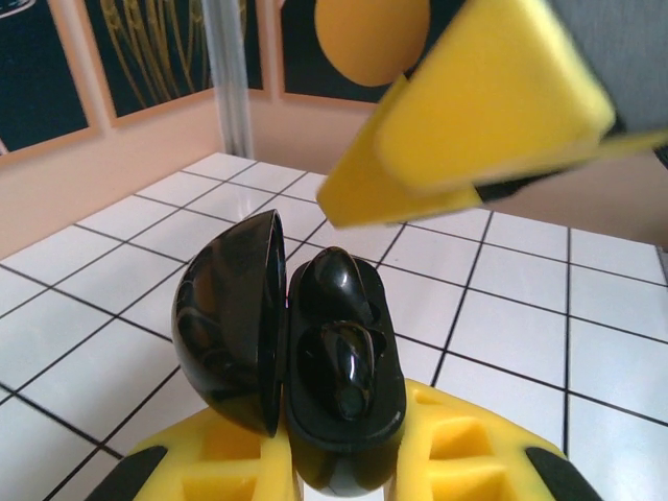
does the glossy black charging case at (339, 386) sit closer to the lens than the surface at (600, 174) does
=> yes
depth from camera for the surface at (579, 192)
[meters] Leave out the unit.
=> 0.585
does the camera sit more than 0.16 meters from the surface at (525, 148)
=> no
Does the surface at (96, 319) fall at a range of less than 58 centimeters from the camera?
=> yes
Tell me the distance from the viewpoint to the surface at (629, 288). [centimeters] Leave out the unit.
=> 44.5
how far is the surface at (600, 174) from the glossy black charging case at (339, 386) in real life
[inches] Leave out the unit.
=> 25.0
